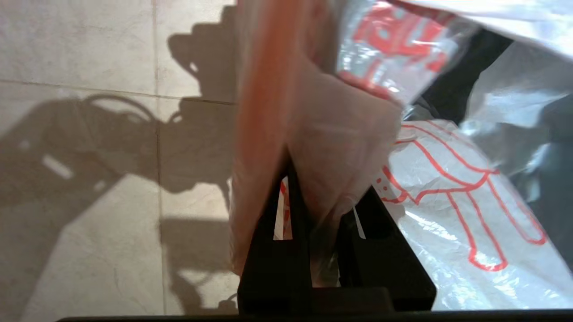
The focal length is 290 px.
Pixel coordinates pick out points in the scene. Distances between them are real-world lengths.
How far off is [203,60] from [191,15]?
0.048m

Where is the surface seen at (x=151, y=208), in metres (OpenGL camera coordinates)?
(-0.184, -0.057, -0.392)

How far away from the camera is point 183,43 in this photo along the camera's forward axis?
1.093 ft

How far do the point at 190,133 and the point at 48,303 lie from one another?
1.108ft

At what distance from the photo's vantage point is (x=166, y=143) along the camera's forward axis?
367mm

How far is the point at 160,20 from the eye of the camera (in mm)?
323

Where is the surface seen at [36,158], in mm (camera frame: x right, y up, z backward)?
(-308, 10, -356)

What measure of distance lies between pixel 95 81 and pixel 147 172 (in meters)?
0.122

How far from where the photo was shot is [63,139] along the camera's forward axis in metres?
0.352

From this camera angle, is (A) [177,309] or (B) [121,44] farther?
(A) [177,309]

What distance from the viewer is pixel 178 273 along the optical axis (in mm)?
430

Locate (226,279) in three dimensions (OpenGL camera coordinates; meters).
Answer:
(-0.092, -0.173, -0.444)

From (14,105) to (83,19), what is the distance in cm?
13.1

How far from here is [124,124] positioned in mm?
354

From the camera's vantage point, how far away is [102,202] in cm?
38.2

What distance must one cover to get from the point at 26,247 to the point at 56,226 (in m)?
0.054

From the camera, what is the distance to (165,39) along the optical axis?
1.081 feet

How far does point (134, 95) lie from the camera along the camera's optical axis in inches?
13.58

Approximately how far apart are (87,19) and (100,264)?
12.55 inches
